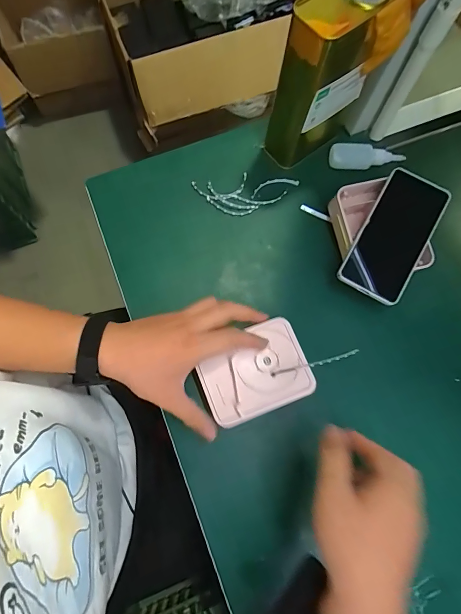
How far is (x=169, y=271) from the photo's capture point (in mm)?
485

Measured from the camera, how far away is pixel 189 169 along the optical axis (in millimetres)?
515

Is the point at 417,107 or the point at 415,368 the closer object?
the point at 415,368

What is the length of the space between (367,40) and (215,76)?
2.717ft

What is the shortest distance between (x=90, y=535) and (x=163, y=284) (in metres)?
0.30

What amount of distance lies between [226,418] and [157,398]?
8.5 centimetres

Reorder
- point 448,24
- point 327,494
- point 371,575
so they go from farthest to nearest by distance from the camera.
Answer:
point 448,24
point 327,494
point 371,575

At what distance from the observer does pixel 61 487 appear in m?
0.34

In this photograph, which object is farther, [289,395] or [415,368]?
[415,368]

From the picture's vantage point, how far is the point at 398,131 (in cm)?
68.0

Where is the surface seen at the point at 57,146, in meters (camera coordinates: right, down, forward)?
(-0.734, -0.675, 1.420)

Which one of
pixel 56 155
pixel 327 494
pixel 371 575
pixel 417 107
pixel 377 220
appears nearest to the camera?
pixel 371 575

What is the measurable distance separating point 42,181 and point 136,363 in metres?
1.50

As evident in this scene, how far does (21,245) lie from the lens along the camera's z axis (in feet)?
3.96

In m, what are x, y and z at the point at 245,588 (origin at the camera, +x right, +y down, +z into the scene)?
(0.013, 0.301, 0.383)

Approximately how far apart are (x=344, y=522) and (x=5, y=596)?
0.26 m

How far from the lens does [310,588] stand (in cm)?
31.3

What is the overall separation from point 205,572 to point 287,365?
412 millimetres

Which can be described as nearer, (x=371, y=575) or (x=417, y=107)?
(x=371, y=575)

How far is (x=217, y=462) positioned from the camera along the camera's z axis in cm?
46.8

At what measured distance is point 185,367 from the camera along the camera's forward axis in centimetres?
37.6

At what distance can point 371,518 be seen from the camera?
0.995ft

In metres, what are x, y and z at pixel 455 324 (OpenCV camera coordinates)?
(0.291, 0.023, 0.491)
